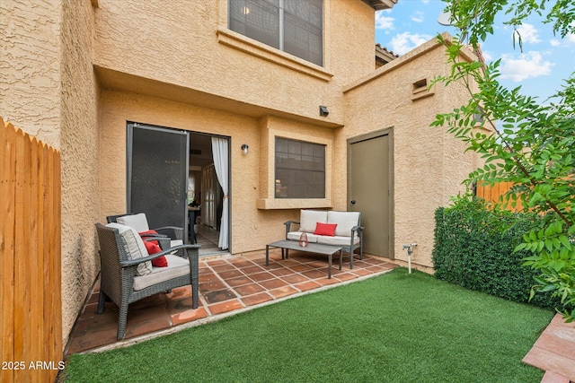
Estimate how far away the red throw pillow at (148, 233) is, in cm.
414.3
